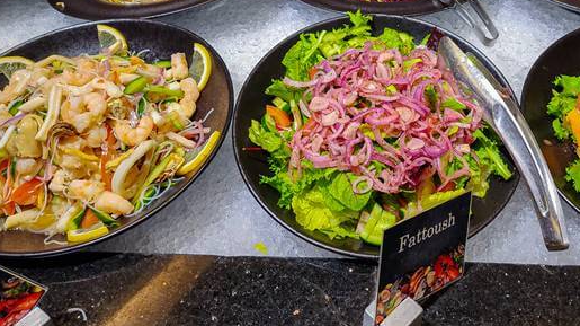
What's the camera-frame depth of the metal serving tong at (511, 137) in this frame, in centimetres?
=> Estimated at 59.7 cm.
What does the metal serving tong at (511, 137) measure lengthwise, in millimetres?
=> Around 226 mm, longest side.
